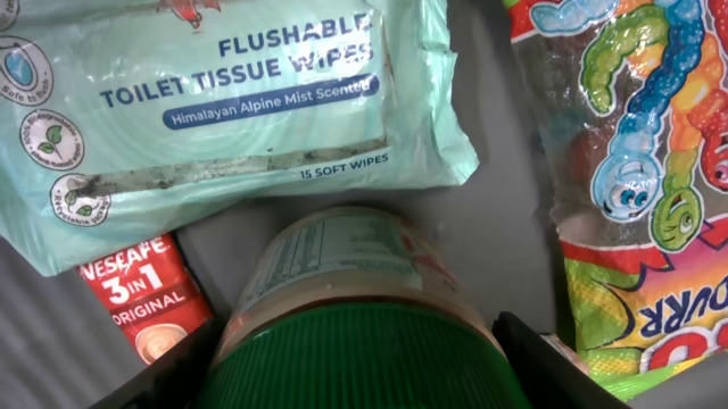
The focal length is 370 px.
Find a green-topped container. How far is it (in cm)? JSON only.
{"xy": [349, 353], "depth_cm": 5.8}
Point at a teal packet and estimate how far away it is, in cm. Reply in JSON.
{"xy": [188, 106], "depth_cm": 8.2}
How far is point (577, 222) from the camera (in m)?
0.110
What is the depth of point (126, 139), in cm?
8.4
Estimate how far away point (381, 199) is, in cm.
12.1
